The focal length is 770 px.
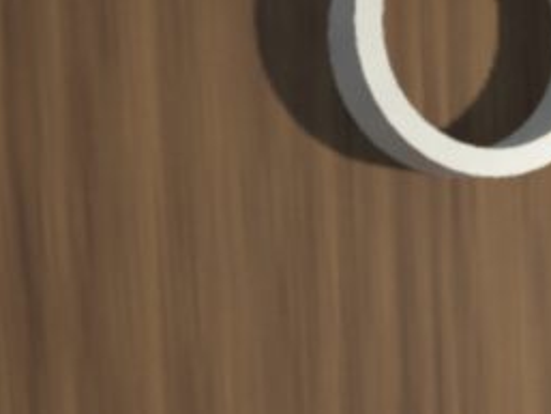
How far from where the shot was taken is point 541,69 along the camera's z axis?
271 mm

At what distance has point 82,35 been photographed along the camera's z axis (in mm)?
230

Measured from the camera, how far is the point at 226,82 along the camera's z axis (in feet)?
0.79

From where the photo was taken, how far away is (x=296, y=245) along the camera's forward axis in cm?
25.0

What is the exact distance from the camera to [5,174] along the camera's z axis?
0.23 meters

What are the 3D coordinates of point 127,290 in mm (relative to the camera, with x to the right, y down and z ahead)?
(-46, 26, 236)

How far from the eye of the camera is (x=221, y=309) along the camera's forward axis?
24.4 centimetres

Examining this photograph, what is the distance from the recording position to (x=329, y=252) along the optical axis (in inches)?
9.94

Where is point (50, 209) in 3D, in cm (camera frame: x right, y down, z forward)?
(-6.7, 0.1, 22.9)

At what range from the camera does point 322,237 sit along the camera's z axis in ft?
0.83

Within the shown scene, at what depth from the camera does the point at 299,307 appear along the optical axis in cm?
25.0
